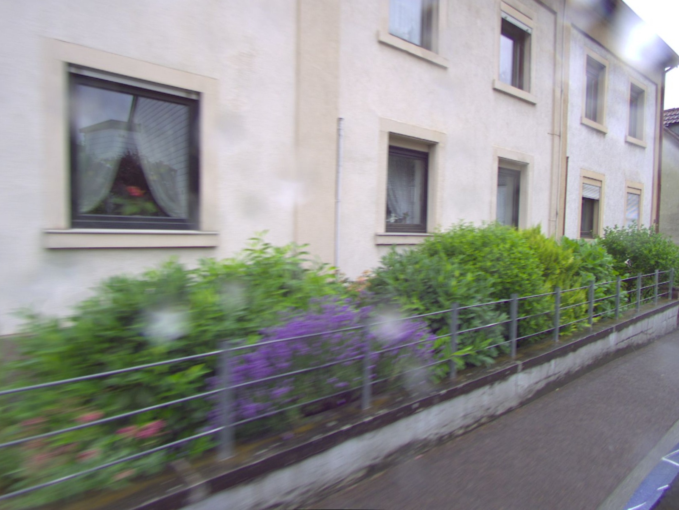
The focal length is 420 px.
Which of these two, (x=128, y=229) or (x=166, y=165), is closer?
(x=128, y=229)

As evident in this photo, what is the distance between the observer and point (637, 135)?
1158cm

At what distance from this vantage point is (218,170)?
4.39 meters

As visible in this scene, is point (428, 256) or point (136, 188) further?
point (428, 256)

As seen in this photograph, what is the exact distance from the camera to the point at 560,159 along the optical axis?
8.79m

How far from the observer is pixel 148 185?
4.10 metres

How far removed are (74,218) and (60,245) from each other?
0.83ft

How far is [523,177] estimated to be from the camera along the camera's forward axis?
8.27 metres

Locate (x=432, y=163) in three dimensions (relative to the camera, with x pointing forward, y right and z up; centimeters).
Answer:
(657, 145, 137)

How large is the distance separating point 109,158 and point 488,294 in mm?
3901

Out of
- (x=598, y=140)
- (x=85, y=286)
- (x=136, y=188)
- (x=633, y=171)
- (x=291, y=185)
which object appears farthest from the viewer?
(x=633, y=171)

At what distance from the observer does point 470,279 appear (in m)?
4.27

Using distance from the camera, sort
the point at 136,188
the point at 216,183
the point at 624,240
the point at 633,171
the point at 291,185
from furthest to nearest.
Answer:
1. the point at 633,171
2. the point at 624,240
3. the point at 291,185
4. the point at 216,183
5. the point at 136,188

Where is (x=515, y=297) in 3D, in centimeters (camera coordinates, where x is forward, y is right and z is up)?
(418, 174, -41)

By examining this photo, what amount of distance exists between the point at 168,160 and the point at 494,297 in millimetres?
3471

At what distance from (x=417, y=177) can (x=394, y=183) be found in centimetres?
42

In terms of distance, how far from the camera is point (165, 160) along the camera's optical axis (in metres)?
4.33

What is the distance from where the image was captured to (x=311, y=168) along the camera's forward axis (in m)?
5.06

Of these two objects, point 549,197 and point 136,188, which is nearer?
point 136,188

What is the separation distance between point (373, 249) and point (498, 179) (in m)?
4.10

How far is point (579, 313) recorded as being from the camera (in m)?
5.22

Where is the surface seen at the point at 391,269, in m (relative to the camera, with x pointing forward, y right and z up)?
(4.24, 0.52, -0.14)

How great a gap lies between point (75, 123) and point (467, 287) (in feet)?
12.7
